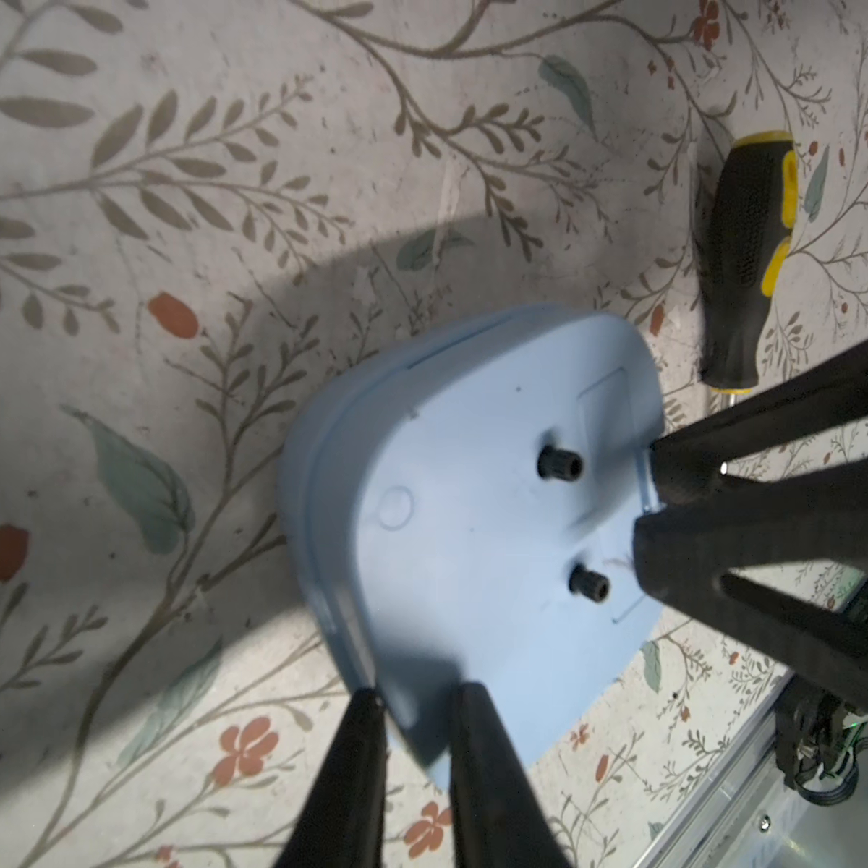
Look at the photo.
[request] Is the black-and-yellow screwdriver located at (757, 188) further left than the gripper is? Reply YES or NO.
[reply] NO.
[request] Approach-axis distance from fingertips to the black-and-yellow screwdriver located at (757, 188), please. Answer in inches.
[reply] 4.5 inches.
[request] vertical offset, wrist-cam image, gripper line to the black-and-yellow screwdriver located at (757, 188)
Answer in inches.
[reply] 3.3 inches up.
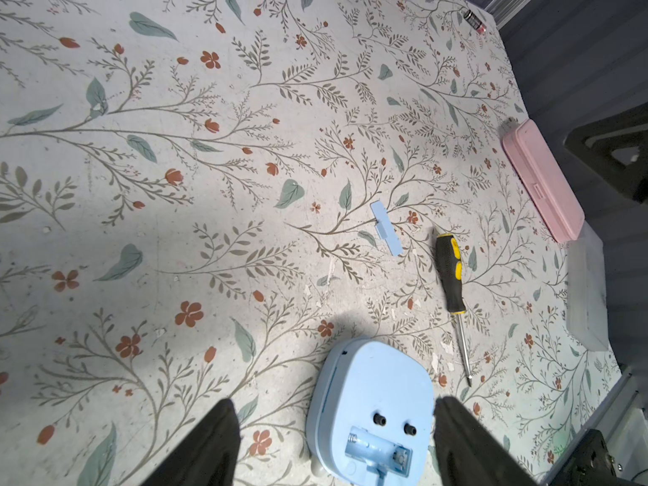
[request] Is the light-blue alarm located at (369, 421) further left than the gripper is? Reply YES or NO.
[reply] NO.
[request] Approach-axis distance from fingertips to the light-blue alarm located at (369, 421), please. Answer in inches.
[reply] 2.4 inches.
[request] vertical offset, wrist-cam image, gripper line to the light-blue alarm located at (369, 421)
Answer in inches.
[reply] 3.8 inches down.
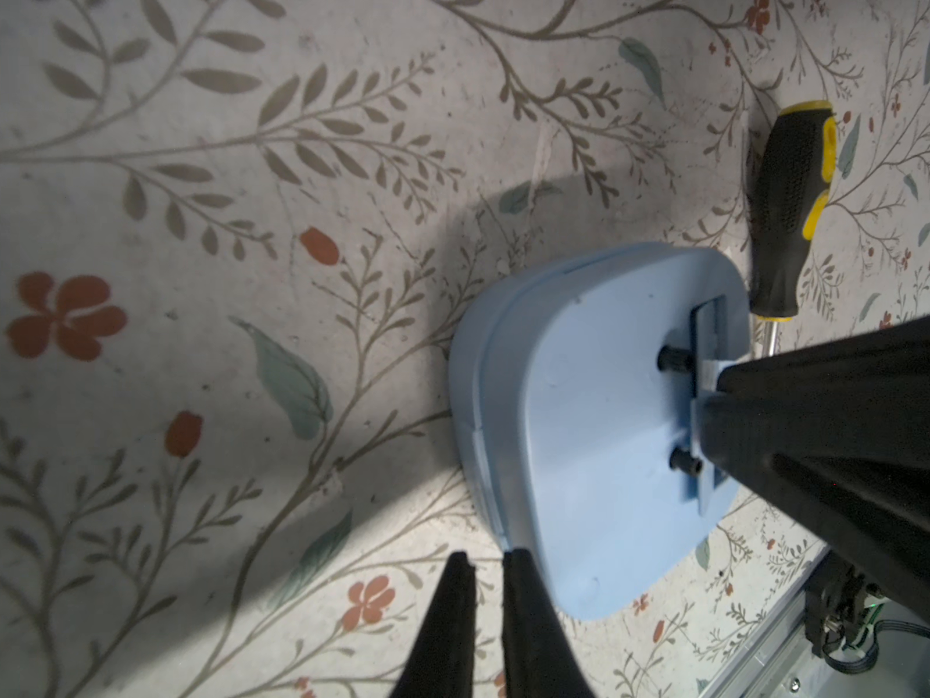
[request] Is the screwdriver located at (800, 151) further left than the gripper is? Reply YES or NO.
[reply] NO.
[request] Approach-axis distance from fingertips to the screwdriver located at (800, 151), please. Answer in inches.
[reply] 4.2 inches.
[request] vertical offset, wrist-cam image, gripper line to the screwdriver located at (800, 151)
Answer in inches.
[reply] 3.3 inches up.
